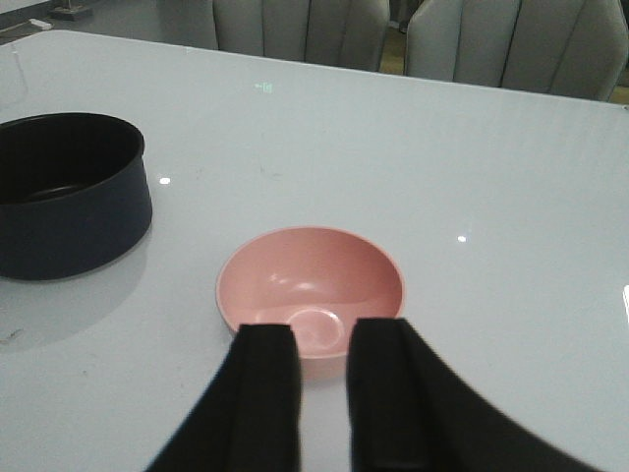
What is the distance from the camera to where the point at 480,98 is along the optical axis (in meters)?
0.783

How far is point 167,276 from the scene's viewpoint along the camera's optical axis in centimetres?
43.0

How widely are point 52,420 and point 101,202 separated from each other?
0.167m

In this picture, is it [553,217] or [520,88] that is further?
[520,88]

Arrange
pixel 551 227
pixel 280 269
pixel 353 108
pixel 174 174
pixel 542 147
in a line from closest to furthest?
pixel 280 269, pixel 551 227, pixel 174 174, pixel 542 147, pixel 353 108

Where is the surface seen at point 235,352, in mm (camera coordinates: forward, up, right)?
(98, -26, -15)

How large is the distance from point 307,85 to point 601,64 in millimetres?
672

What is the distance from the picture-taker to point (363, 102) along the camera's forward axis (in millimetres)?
760

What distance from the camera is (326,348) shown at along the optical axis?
0.367 m

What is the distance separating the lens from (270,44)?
1.380 metres

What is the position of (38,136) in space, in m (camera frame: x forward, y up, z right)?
(0.498, 0.090, -0.278)

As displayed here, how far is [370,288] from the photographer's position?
386mm

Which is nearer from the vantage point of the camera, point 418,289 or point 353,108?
point 418,289

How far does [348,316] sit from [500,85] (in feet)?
3.423

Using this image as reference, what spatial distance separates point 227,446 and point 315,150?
570 mm

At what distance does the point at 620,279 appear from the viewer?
1.455 feet

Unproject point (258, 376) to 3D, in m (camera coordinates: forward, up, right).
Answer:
(0.089, -0.028, -0.010)

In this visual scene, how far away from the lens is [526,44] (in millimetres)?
1155

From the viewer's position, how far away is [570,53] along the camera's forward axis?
1.095 metres

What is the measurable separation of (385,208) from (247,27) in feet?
3.273

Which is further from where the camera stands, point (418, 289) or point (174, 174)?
point (174, 174)

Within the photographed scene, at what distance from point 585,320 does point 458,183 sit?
21.7cm

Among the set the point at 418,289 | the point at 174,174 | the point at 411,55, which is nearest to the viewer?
the point at 418,289
